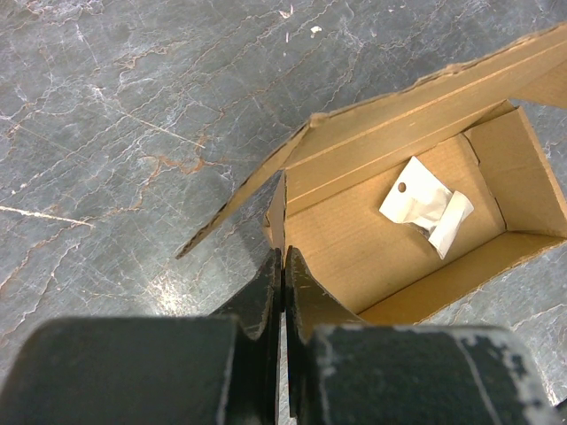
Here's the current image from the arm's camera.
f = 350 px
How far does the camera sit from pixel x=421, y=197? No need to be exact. Approx. 10 inches.
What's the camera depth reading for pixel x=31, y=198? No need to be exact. Approx. 9 inches.
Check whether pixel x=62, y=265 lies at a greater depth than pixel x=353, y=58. Nope.
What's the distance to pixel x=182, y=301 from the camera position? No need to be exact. Approx. 9 inches.
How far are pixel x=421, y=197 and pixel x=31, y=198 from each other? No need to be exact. Approx. 10 inches.
